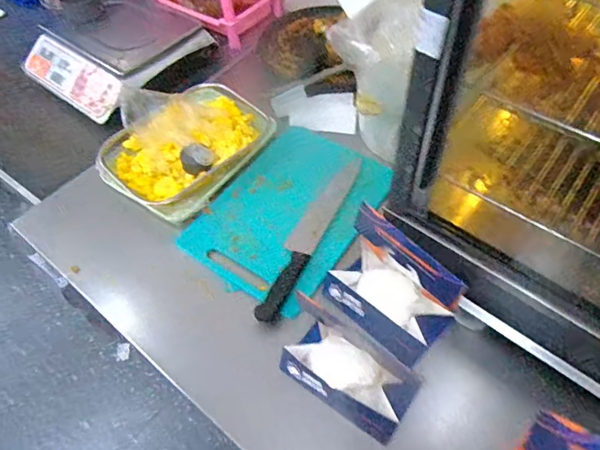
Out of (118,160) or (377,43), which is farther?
(118,160)

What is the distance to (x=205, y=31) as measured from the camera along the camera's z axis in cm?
103.6

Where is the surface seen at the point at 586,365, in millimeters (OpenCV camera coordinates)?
(335, 164, 542)

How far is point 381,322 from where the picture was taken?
657 mm

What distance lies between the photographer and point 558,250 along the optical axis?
0.583 meters

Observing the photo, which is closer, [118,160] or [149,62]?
[118,160]

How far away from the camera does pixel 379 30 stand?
0.765 m

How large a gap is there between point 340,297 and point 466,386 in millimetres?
225

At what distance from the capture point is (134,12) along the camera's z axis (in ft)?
3.483

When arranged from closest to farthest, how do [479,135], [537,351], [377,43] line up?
[537,351], [479,135], [377,43]

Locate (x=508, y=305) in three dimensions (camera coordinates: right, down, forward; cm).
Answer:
(25.9, 10.0, 57.6)

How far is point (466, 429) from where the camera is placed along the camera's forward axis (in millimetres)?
665

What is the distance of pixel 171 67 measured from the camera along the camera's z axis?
1001 millimetres

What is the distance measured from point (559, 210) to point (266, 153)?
1.668 ft

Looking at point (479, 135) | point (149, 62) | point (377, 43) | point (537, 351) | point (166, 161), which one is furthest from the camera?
point (149, 62)

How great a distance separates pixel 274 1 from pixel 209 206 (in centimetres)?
64.9

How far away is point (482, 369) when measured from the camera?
0.680 m

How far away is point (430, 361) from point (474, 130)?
0.347 metres

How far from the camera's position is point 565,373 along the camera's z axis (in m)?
0.565

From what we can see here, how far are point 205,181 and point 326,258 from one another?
0.865ft

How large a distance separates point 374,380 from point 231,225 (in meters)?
0.355

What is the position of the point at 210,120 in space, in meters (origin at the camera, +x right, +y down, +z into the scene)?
(-0.167, -0.195, 0.866)
